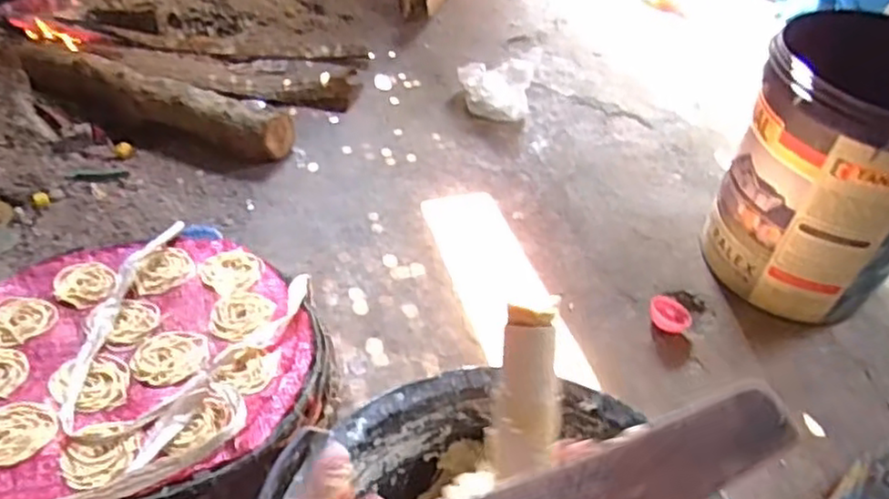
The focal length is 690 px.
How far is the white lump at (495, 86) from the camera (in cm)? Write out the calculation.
Endpoints: (457, 73), (533, 73)
Actual span ~ 15.5 cm
Span in pixels = 533 - 457 = 76 px
Depth = focal length * actual span / span in pixels = 690 * 15.5 / 76 = 140.7 cm
